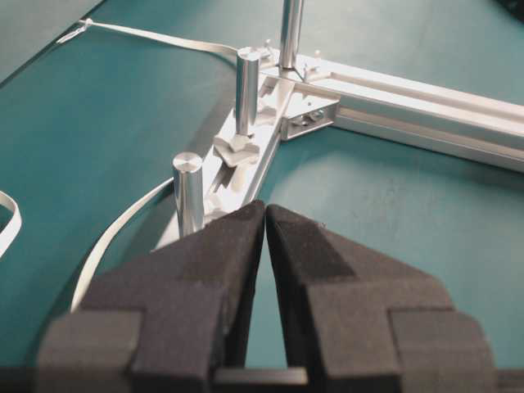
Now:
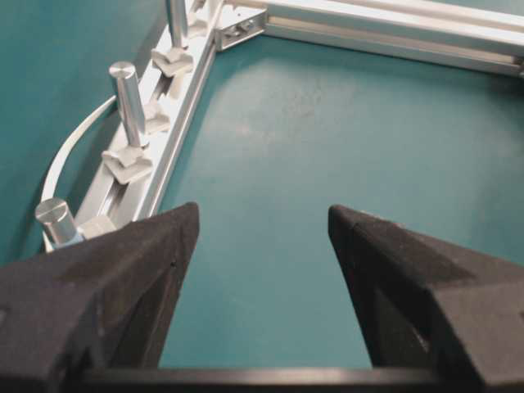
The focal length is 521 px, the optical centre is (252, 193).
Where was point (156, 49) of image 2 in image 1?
[219, 135]
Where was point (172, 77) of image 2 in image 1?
[234, 167]
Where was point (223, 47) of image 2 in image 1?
[288, 136]
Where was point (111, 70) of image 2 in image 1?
[175, 162]
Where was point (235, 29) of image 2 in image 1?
[303, 119]
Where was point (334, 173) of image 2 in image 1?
hidden
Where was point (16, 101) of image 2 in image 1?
[60, 177]
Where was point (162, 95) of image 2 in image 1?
[221, 186]
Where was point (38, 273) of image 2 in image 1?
on the gripper
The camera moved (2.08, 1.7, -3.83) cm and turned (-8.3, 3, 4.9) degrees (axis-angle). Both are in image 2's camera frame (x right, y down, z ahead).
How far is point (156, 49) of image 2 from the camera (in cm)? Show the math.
Same point in image 1: (219, 135)
Lens distortion: small
Corrected for the turn = (219, 135) rotated by (8.3, -3, -4.9) degrees = (182, 61)
Disparity in x = 182 − 156 = 26 px
Pixels from centre = 182 − 252 = -70 px
Depth = (focal length × move right − pixels from centre × move ahead) / disparity = (521 × 2.08 − (-70) × (-3.83)) / 26 = (1083.68 − 268.1) / 26 = 815.58 / 26 = 31.4 cm
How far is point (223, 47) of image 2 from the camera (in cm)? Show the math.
Same point in image 1: (288, 136)
Lens distortion: small
Corrected for the turn = (288, 136) rotated by (8.3, -3, -4.9) degrees = (253, 56)
Disparity in x = 253 − 223 = 30 px
Pixels from centre = 253 − 252 = 1 px
Depth = (focal length × move right − pixels from centre × move ahead) / disparity = (521 × 2.08 − 1 × (-3.83)) / 30 = (1083.68 − (-3.83)) / 30 = 1087.51 / 30 = 36.3 cm
